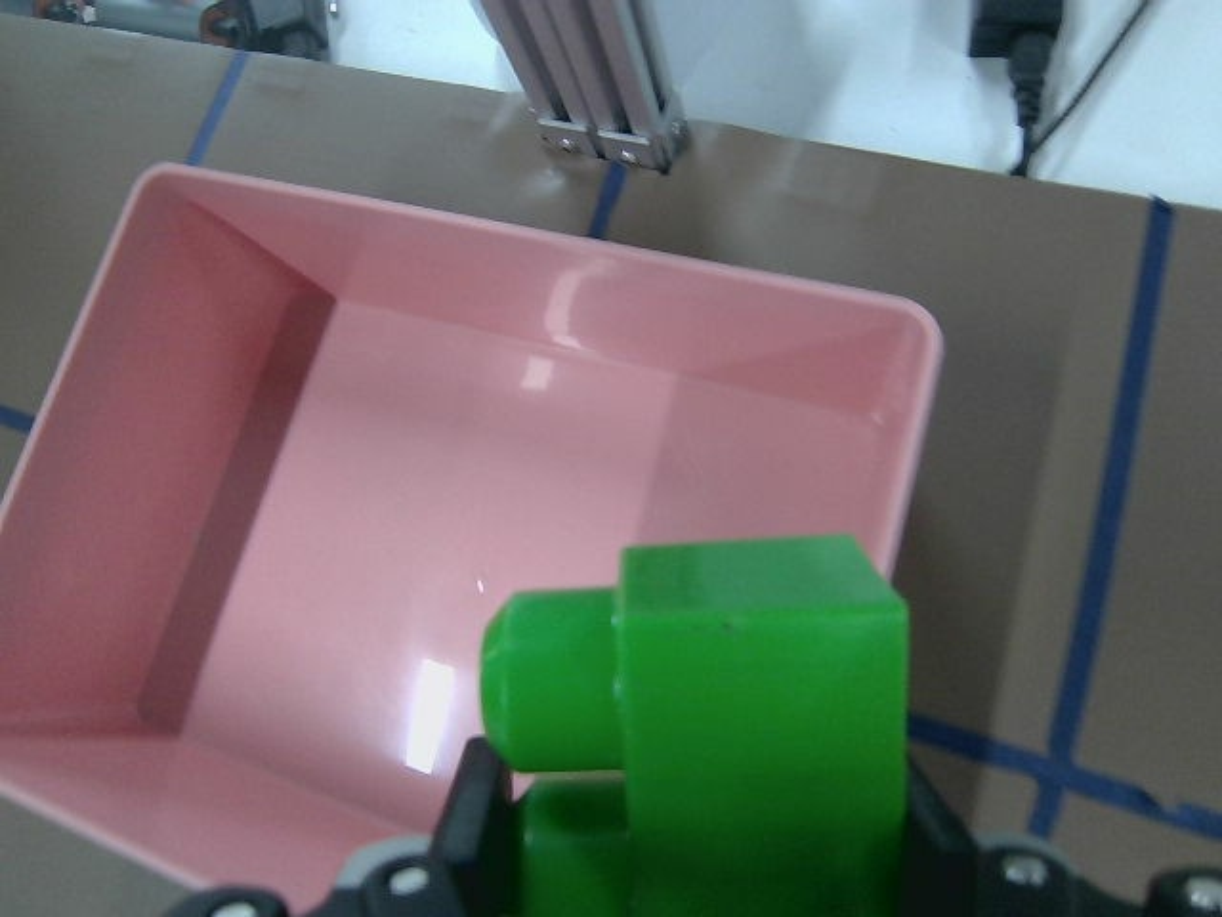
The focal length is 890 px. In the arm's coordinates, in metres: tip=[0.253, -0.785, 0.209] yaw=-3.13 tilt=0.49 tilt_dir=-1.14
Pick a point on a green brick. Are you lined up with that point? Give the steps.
Green brick: pixel (745, 726)
Going straight down, the gripper lands at: (760, 769)
Error right in the picture ≈ 0.016 m
Error up in the picture ≈ 0.007 m
Picture right, in the arm's axes = (cos(yaw), sin(yaw)) = (cos(-3.13), sin(-3.13)) = (-1.000, -0.012)
Picture up, in the arm's axes = (-sin(yaw), cos(yaw)) = (0.012, -1.000)
Move = error right × picture right + error up × picture up = 0.016 × (-1.000, -0.012) + 0.007 × (0.012, -1.000) = (-0.016, -0.007) m
Target = tip + move = (0.253, -0.785) + (-0.016, -0.007) = (0.237, -0.792) m
Distance to move = √((-0.016)² + (-0.007)²) = 0.017 m
Lined up (within 0.02 m)? 0.017 < 0.02, so yes
